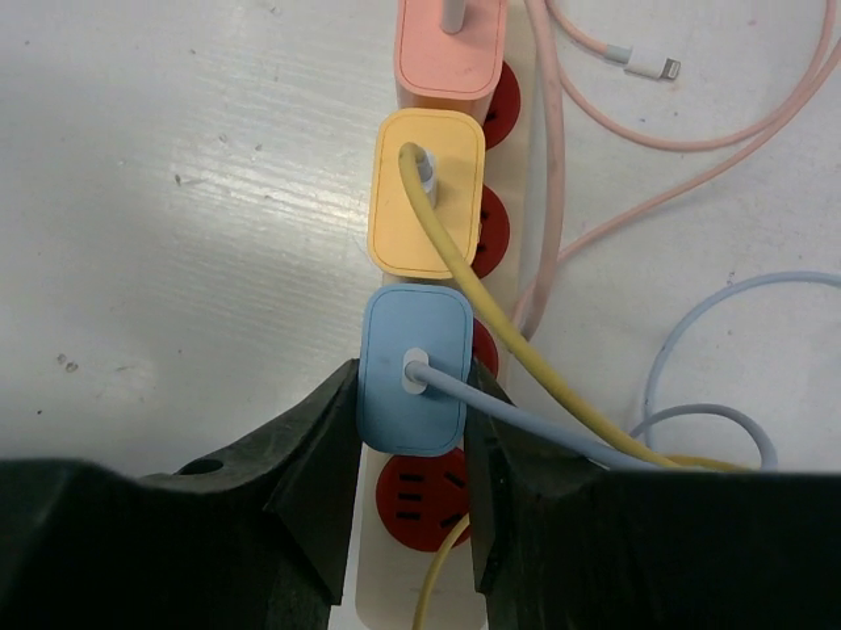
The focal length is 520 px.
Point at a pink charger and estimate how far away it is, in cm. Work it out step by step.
Location: (451, 40)
Opposite edges: (394, 53), (502, 62)
Apparent size = sqrt((502 - 394)^2 + (62 - 53)^2) = 108 px
True size: about 2.6 cm
Distance = focal length * true size / apparent size = 520 * 2.6 / 108 = 12.5 cm
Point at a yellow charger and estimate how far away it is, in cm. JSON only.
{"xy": [401, 250], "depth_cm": 12.0}
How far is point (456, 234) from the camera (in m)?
0.12
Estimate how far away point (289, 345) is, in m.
0.19
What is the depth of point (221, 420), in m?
0.19
